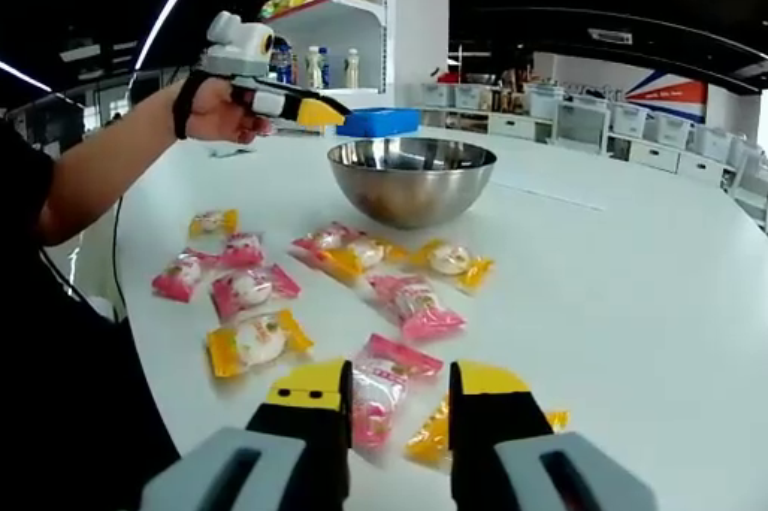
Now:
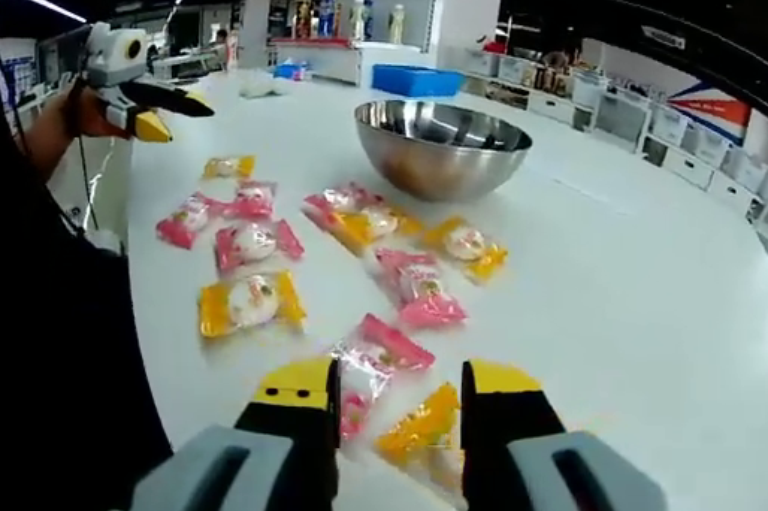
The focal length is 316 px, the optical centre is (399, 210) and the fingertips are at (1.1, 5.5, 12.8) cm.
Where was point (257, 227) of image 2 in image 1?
[252, 273]
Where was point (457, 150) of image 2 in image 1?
[428, 174]
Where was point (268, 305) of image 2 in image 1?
[275, 341]
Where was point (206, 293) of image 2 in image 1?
[213, 338]
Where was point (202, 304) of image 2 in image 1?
[210, 347]
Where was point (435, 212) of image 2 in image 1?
[416, 238]
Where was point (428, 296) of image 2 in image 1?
[425, 309]
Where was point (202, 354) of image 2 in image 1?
[218, 396]
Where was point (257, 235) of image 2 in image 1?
[253, 279]
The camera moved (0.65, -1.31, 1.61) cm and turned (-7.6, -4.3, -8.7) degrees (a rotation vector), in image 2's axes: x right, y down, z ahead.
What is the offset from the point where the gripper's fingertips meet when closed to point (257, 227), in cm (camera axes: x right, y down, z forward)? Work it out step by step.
Match in image 1: (252, 273)
Lens distortion: too large to triangulate
Estimated depth: about 24.5 cm
Right of the camera: about -11.8 cm
Down from the camera: about 1.5 cm
From the fingertips = (right, down, depth) - fingertips = (-11.8, 1.5, 24.5) - (1.1, 5.5, 12.8) = (-12.9, -4.0, 11.7) cm
Between the fingers? no
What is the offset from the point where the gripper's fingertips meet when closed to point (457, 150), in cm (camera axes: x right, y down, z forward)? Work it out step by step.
Match in image 1: (428, 174)
Lens distortion: too large to triangulate
Estimated depth: about 26.0 cm
Right of the camera: about 5.0 cm
Down from the camera: about -5.1 cm
From the fingertips = (right, down, depth) - fingertips = (5.0, -5.1, 26.0) - (1.1, 5.5, 12.8) = (3.9, -10.6, 13.2) cm
Between the fingers? no
